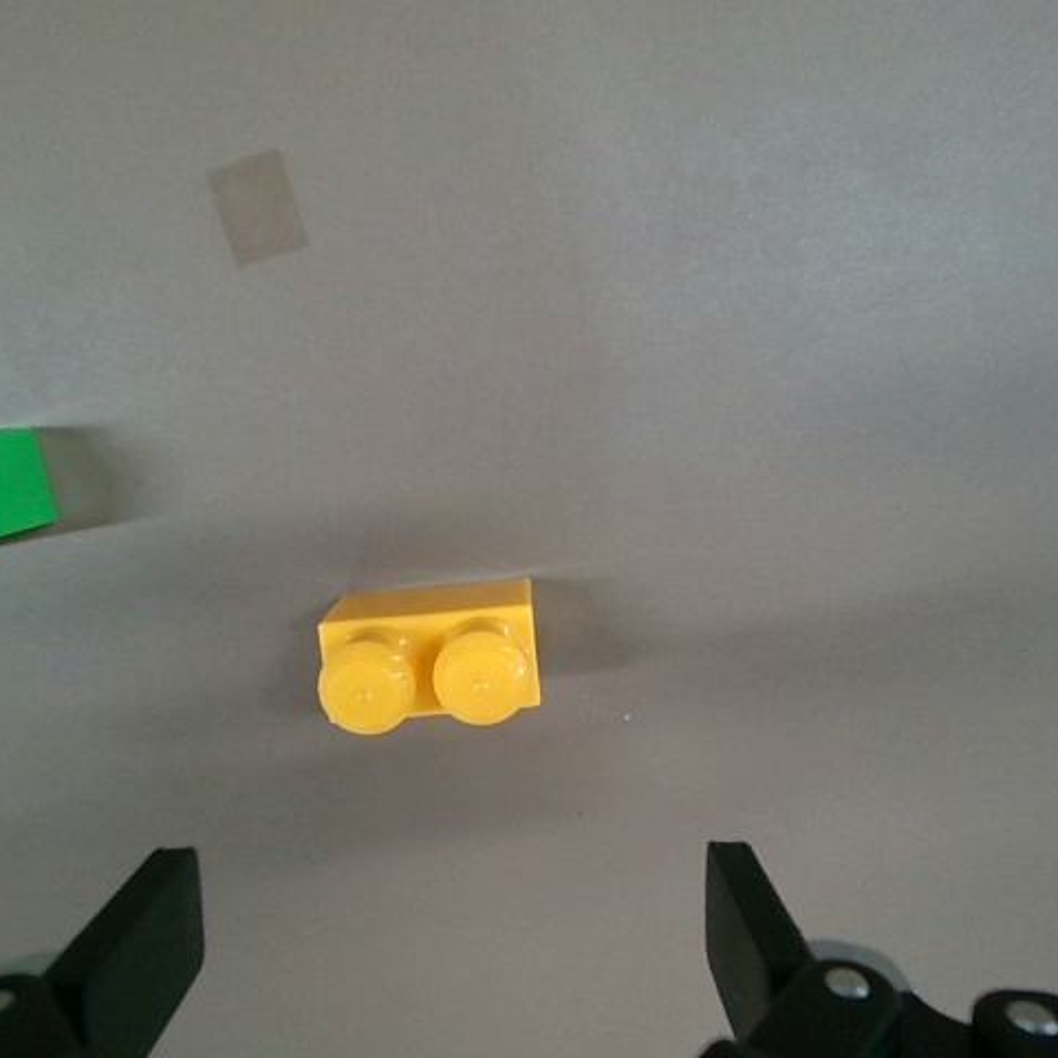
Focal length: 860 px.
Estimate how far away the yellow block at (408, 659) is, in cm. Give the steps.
Physical size ≈ 5.9 cm
Endpoints: (323, 667), (534, 648)
Size in the image = √((534 - 323)² + (667 - 648)²) = 212 px
Distance from the camera = focal length × physical size / size in the image = 860 × 5.9 / 212 = 23.9 cm
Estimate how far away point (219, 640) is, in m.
0.284
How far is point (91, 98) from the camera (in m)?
0.253
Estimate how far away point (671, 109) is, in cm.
25.6
